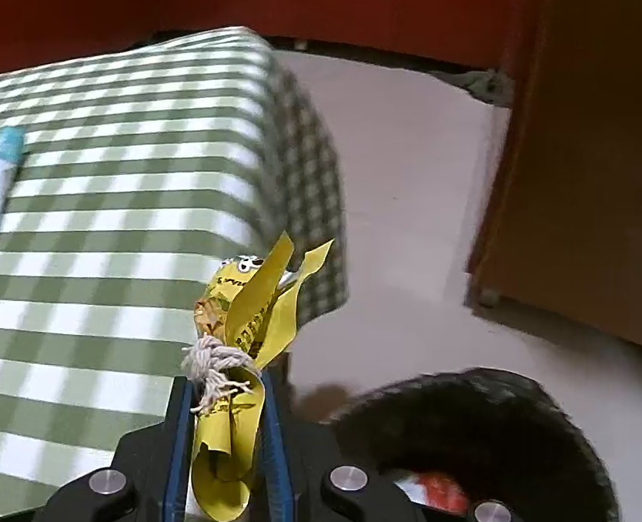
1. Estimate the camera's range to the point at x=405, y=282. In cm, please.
95 cm
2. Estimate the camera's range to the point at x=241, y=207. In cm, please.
21 cm
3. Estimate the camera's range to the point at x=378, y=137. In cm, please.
134 cm
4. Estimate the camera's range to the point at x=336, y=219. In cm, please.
54 cm
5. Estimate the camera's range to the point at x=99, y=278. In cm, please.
17 cm
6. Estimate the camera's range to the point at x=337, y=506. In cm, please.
7 cm
